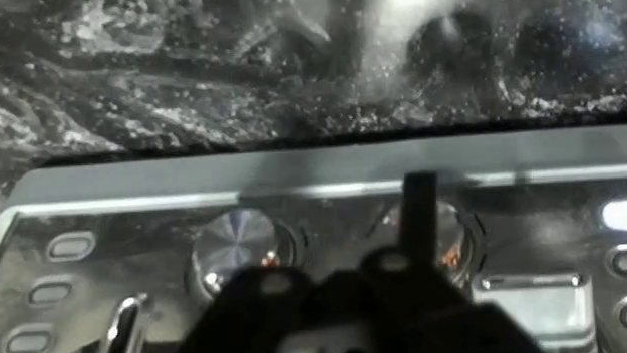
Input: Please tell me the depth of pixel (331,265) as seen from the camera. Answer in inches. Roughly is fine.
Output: 9
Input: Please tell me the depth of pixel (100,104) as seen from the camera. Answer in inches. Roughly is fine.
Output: 11
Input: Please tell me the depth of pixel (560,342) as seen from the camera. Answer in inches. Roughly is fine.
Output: 7
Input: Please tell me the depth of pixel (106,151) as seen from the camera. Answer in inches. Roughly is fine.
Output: 12
